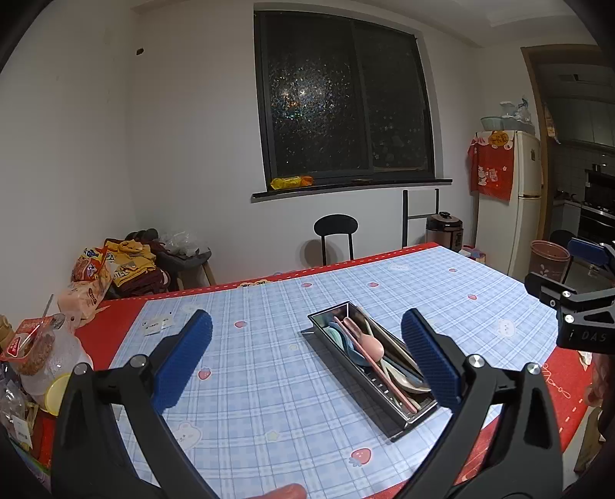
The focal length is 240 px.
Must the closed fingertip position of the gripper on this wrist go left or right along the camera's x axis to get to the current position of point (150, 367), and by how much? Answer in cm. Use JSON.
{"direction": "left", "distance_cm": 5.5}

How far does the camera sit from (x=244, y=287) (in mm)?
674

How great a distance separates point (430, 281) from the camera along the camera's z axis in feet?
1.94

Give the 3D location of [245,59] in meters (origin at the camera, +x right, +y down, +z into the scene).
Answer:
(-0.387, -1.163, 1.091)

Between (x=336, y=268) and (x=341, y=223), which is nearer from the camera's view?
(x=336, y=268)

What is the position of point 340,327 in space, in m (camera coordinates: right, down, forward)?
(0.063, 0.157, 0.434)

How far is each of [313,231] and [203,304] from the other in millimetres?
1004

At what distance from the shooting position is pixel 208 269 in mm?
1277

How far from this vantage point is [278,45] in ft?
3.84

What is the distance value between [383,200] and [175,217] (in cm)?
136.5

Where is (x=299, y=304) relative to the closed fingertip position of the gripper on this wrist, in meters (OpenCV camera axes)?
(-0.020, 0.106, 0.431)

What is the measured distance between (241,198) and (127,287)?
2.724ft

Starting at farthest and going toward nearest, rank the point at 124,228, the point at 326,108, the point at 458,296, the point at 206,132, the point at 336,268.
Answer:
1. the point at 326,108
2. the point at 206,132
3. the point at 124,228
4. the point at 336,268
5. the point at 458,296

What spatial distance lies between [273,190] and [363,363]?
1.17 meters

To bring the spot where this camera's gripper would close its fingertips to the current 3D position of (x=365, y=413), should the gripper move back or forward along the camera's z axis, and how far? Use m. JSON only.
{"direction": "forward", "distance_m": 0.132}

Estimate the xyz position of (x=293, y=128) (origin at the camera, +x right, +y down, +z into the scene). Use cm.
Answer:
(-9.0, -76.6, 139.5)

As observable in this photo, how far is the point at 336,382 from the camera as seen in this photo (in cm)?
32.9

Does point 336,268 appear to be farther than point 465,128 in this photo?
No

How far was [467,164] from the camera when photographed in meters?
1.68

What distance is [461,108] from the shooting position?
1.49 meters

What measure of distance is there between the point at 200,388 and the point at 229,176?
3.907ft

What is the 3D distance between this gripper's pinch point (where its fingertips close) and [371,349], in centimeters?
26.0

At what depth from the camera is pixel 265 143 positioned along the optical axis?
135.5cm

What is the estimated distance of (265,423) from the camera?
258mm

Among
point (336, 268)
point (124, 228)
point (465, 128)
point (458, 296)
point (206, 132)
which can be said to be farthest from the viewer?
point (465, 128)

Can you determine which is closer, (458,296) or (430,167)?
(458,296)

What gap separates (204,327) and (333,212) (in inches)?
56.74
